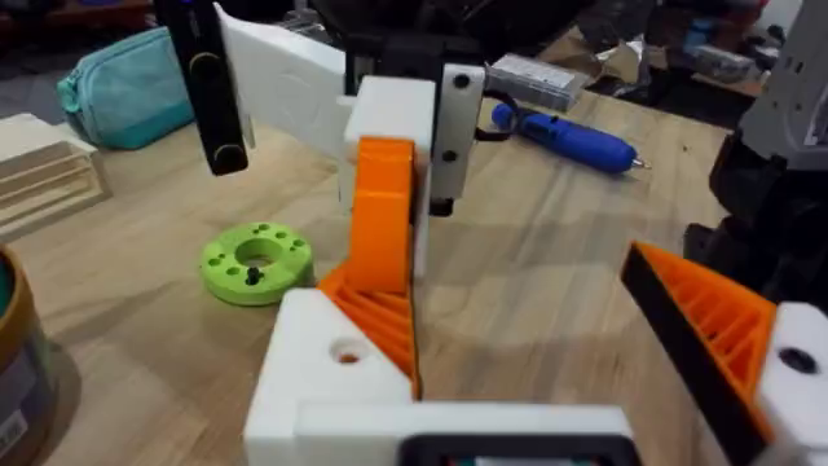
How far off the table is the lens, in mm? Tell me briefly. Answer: It's 283 mm up.
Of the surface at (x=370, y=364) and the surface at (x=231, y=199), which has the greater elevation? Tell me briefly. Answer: It's the surface at (x=370, y=364).
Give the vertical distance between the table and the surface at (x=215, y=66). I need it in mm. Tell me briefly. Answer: Its height is 179 mm.
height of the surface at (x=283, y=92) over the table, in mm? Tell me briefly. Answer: It's 177 mm up.
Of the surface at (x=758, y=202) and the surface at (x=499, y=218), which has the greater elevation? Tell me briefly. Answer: The surface at (x=758, y=202) is higher.
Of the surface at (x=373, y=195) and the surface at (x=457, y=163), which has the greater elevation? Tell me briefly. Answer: The surface at (x=373, y=195) is higher.
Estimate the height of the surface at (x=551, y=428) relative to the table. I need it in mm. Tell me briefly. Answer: It's 224 mm up.
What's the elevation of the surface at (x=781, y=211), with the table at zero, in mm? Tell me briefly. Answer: Its height is 118 mm.
